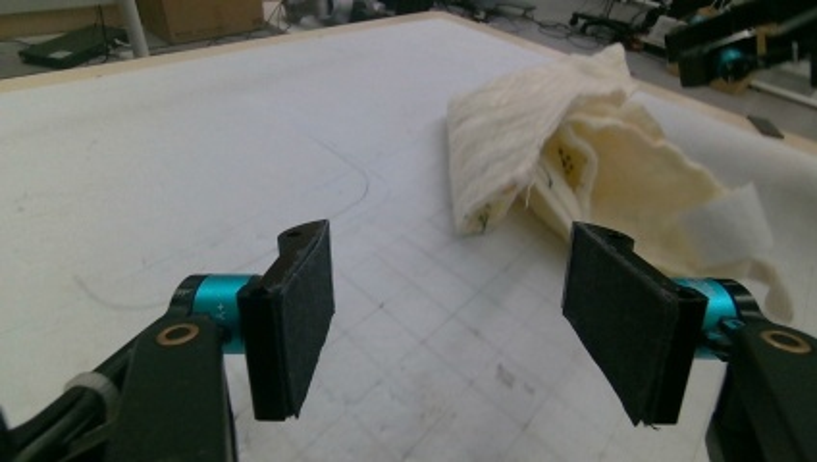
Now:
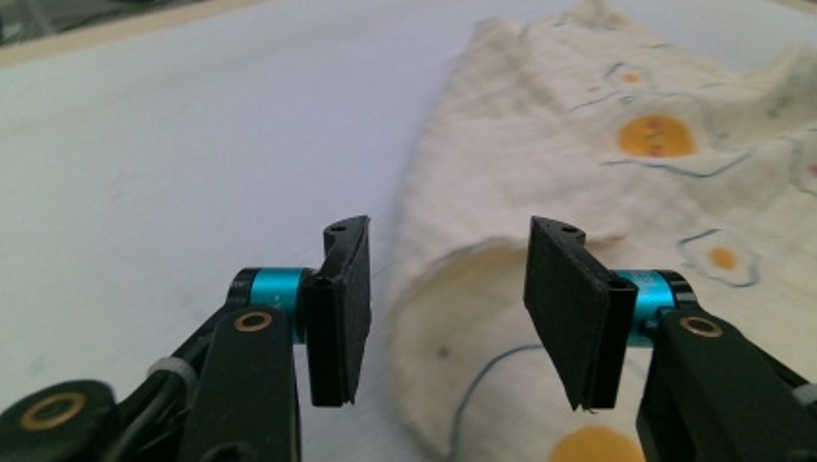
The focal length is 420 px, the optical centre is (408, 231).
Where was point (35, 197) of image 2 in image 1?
out of view
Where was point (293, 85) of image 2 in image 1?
[193, 127]
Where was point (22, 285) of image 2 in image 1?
out of view
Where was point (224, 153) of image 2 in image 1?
[123, 178]
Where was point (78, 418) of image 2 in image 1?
on the gripper
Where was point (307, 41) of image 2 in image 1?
[209, 94]
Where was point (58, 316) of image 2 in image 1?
out of view
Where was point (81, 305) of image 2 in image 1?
out of view
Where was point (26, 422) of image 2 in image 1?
on the gripper
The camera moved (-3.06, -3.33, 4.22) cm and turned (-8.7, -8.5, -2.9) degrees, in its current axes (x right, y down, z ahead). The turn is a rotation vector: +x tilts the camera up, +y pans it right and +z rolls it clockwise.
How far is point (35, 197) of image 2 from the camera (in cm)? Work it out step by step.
Same point in image 1: out of view, so can't triangulate
Estimated depth ≈ 16.8 cm
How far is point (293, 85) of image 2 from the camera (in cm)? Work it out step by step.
Same point in image 1: (193, 127)
Lens distortion: small
With the camera's turn undone = (193, 127) rotated by (8.7, 8.5, 2.9) degrees = (265, 56)
Shift in y = 56 - 85 = -29 px
Pixels from centre = 56 - 231 = -175 px
Depth = (focal length * move down - pixels from centre * move ahead) / shift = (420 * (-3.33) - (-175) * 4.22) / (-29) = (-1398.6 - (-738.5)) / (-29) = -660.1 / (-29) = 22.8 cm
